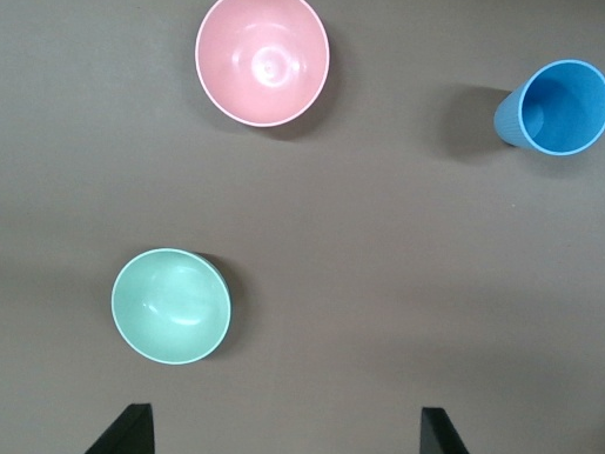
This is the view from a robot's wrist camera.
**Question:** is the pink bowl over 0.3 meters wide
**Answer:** No.

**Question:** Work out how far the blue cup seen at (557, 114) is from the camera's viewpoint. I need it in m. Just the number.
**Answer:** 0.478

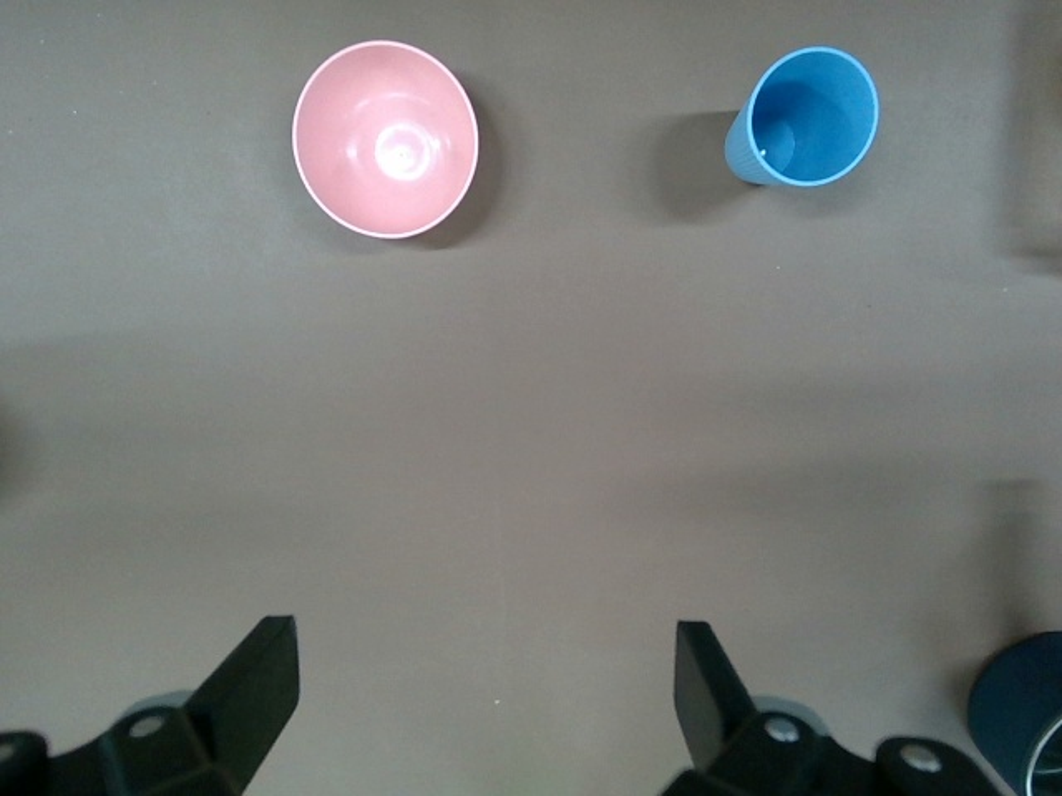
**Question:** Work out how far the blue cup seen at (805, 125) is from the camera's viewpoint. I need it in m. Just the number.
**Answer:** 0.479

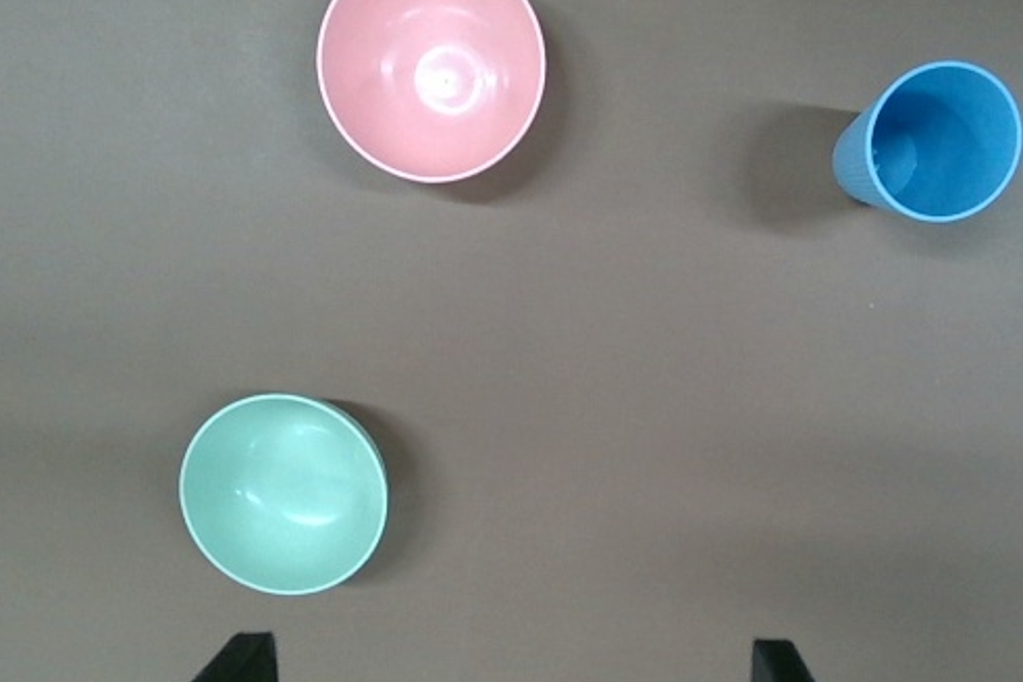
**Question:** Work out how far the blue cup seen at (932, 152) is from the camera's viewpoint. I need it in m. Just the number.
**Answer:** 0.505

